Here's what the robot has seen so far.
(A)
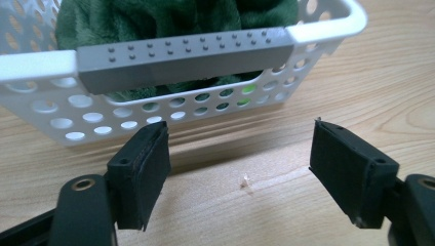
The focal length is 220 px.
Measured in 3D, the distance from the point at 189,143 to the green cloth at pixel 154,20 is 7.5 cm.
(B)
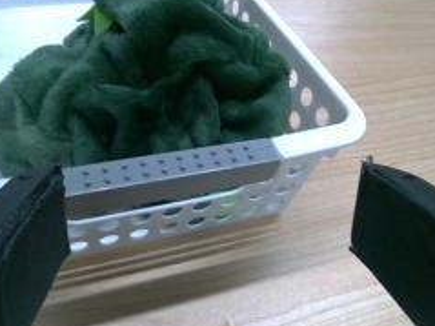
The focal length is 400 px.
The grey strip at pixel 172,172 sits 13.3 cm from the camera.
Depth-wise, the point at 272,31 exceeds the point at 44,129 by 4.8 cm.
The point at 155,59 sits 17.7 cm from the camera.
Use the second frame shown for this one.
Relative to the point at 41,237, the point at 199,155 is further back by 6.1 cm.
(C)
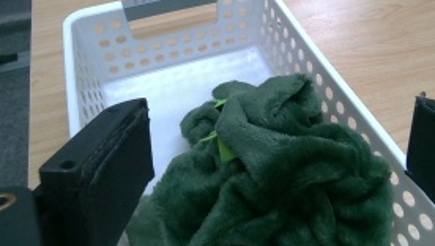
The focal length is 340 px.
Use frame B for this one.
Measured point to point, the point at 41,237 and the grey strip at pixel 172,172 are 6.0 cm apart.
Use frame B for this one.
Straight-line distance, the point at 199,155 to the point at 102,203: 3.7 cm.
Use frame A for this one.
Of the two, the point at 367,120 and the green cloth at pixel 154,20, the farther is the point at 367,120.
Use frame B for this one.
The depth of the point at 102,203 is 12.8 cm.
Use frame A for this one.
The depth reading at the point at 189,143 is 14.4 cm.
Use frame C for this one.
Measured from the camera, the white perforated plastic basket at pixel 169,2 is 28.5 cm away.
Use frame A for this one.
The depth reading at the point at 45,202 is 11.8 cm.
